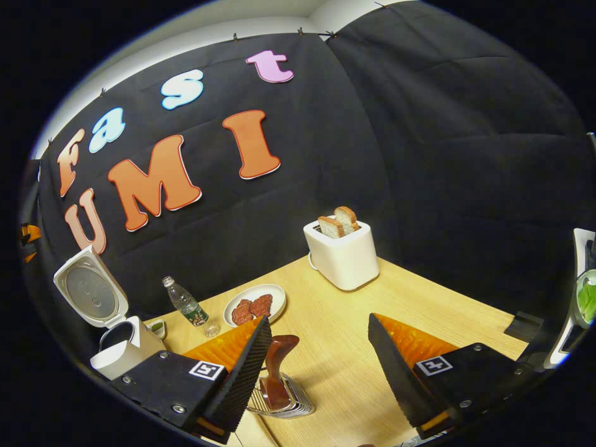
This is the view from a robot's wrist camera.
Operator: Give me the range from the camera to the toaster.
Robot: 40.1 cm
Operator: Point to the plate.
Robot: [277, 299]
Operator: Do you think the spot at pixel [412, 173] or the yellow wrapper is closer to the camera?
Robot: No yellow wrapper in view
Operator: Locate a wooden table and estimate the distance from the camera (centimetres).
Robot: [345, 351], 27.9 cm
